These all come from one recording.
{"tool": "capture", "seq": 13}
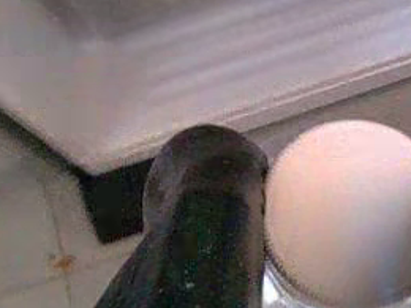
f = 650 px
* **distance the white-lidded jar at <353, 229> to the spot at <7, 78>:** 45.2 centimeters
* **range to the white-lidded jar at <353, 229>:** 8.6 centimeters
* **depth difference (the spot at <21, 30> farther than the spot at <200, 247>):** 46.8 centimeters
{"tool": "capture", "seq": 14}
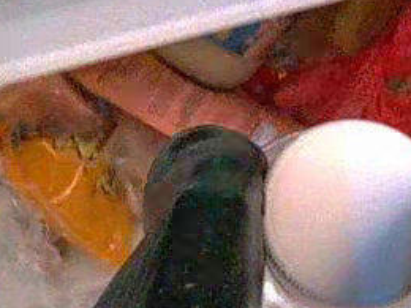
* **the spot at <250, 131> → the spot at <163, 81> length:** 5.7 centimeters
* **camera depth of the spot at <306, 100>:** 39.4 centimeters
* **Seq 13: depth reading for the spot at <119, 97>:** 65.6 centimeters
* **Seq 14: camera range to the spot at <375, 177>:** 8.9 centimeters
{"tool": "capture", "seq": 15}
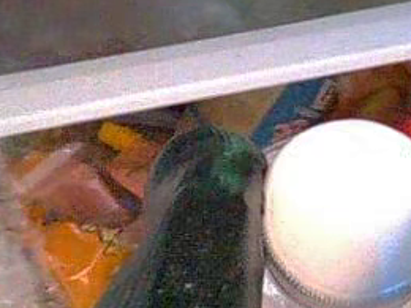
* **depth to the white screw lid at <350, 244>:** 8.3 centimeters
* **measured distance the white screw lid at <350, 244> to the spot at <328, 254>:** 0.3 centimeters
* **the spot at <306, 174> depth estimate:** 8.9 centimeters
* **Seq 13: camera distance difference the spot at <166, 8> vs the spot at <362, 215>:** 55.9 centimeters
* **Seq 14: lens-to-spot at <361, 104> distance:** 37.2 centimeters
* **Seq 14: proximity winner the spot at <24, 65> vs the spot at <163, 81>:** the spot at <24, 65>
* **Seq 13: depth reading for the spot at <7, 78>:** 50.1 centimeters
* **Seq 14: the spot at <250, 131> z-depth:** 37.7 centimeters
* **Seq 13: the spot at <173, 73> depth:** 65.2 centimeters
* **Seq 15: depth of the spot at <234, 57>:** 27.4 centimeters
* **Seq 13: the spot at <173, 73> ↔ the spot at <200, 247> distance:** 59.1 centimeters
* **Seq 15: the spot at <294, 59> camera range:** 27.4 centimeters
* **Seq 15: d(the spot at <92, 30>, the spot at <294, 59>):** 11.8 centimeters
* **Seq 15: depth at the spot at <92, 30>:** 34.1 centimeters
